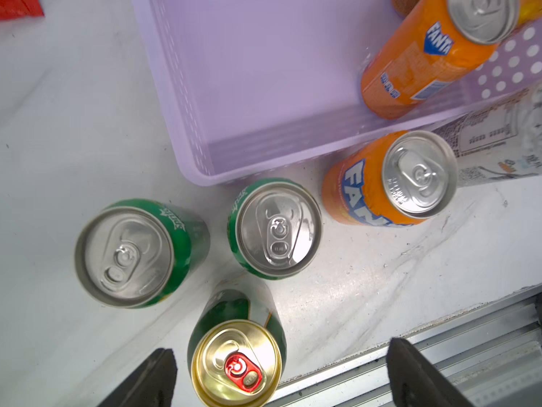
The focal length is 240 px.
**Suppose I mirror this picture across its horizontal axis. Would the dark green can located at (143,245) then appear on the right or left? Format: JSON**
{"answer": "left"}

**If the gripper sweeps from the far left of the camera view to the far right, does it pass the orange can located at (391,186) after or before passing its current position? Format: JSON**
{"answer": "after"}

